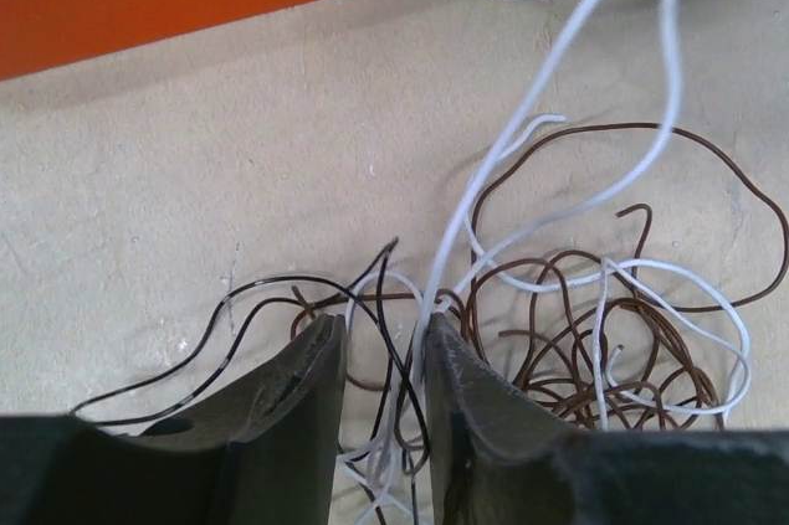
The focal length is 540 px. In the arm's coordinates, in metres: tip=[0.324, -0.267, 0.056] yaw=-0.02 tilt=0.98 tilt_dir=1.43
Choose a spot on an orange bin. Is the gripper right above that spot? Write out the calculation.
Orange bin: pixel (6, 4)
Where the gripper would land: (368, 322)
Offset right in the image: about -0.102 m
Offset up in the image: about 0.085 m
Image right, in the arm's axes = (cos(yaw), sin(yaw)) = (cos(-0.02), sin(-0.02)) = (1.000, -0.020)
Image up, in the arm's axes = (-sin(yaw), cos(yaw)) = (0.020, 1.000)
Move = offset right * image right + offset up * image up = -0.102 * (1.000, -0.020) + 0.085 * (0.020, 1.000) = (-0.100, 0.087) m
Target = tip + move = (0.324, -0.267) + (-0.100, 0.087) = (0.224, -0.180) m
Length of the move = sqrt((-0.100)^2 + 0.087^2) = 0.133 m
Lined up (within 0.02 m)? 0.133 >= 0.02, so no
